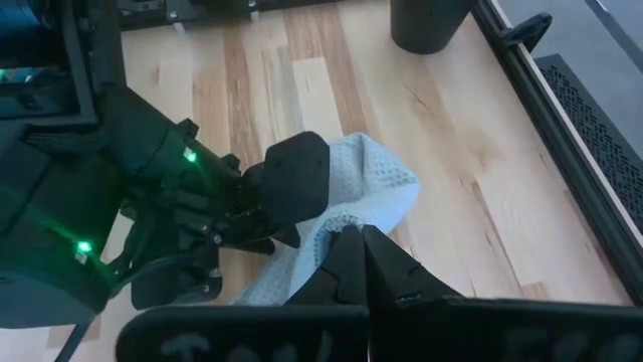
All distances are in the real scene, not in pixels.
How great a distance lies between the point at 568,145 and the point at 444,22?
197 millimetres

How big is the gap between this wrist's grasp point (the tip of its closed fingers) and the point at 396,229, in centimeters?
23.5

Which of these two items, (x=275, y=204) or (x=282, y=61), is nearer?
(x=275, y=204)

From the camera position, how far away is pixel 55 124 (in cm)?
13.4

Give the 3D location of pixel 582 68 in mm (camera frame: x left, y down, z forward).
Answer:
(-1235, -541, 1531)

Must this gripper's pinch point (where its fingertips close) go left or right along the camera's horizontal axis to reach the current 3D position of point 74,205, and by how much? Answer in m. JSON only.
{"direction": "left", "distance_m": 0.116}

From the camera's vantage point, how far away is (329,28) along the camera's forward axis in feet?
1.510

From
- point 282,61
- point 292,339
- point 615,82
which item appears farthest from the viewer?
point 615,82

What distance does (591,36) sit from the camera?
1.619 m

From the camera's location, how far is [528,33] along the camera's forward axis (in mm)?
414

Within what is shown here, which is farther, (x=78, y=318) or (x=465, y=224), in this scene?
(x=465, y=224)

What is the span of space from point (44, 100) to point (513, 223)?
379 millimetres

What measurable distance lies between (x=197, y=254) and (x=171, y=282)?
20 millimetres

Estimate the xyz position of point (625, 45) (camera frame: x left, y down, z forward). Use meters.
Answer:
(-1.488, -0.673, 1.588)

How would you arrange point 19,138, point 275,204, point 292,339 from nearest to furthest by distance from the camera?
point 292,339
point 19,138
point 275,204

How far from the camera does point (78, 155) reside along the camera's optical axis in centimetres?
14.6

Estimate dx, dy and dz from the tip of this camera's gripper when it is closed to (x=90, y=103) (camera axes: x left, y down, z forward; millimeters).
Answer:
(107, -52, 25)

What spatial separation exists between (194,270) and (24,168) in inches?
3.78

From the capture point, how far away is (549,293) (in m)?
0.305

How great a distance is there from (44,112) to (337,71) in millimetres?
341

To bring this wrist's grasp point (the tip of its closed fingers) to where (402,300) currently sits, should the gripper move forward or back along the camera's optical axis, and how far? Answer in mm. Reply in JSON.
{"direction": "back", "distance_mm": 48}

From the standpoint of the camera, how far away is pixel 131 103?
16.9 centimetres

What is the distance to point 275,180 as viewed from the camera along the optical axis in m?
0.210

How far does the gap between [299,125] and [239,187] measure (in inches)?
6.77

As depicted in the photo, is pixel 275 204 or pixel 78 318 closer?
pixel 78 318

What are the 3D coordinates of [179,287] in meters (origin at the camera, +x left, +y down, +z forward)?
(0.081, 0.059, 0.184)

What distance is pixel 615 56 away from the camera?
1557mm
